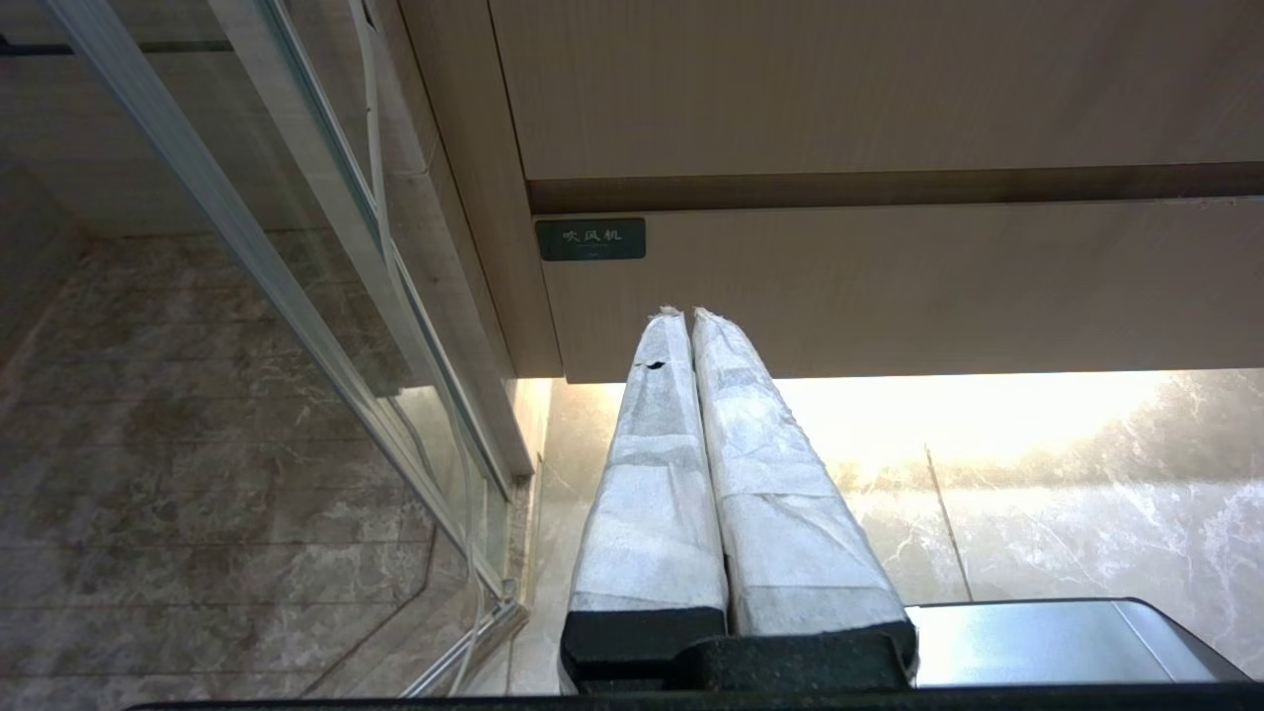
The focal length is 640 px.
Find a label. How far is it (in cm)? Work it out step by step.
Position in the image: (591, 239)
Opposite edges: (538, 241), (645, 237)
Span in pixels = √((645 - 538)² + (241 - 237)²) = 107 px
True span ≈ 10.1 cm
Depth = focal length × true span / span in pixels = 640 × 10.1 / 107 = 60.4 cm
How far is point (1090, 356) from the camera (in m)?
0.760
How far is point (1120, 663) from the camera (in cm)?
55.0
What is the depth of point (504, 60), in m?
0.452
